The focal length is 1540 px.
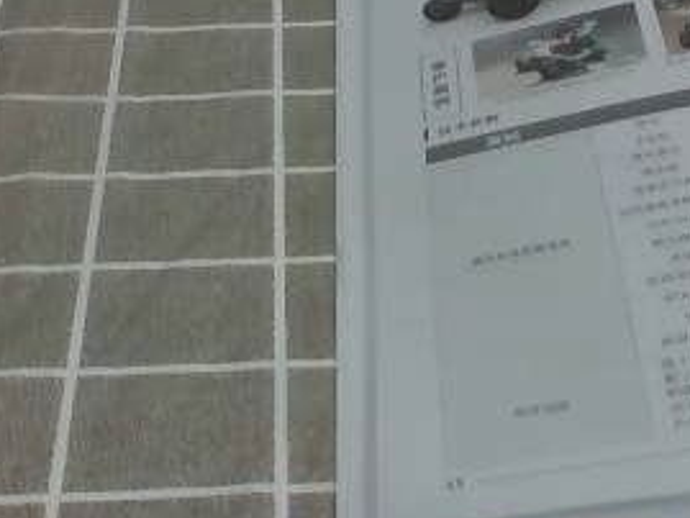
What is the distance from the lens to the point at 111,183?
42.9 centimetres

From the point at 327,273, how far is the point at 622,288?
7.4 cm

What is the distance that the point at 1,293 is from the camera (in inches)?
15.47

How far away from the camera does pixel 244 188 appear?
424 mm

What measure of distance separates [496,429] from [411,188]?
3.75 inches

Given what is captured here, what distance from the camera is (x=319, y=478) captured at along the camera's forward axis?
33.7cm

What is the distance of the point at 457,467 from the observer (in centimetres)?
33.3

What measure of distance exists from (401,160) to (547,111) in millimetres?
43

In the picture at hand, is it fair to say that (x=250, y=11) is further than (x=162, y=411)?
Yes

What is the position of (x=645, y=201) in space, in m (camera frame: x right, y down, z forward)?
(0.076, -0.015, 0.395)

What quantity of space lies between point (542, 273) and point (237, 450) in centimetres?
9.0

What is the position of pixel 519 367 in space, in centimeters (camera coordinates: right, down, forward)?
(4.0, 2.5, 35.4)

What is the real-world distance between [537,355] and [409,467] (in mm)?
44

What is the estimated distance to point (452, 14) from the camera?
0.48 m

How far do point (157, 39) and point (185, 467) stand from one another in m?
0.19

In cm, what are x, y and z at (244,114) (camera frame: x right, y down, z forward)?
(-2.9, -4.2, 45.3)

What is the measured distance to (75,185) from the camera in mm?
429

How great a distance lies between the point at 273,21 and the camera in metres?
0.49

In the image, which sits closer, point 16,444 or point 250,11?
point 16,444

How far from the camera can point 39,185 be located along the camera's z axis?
430 mm
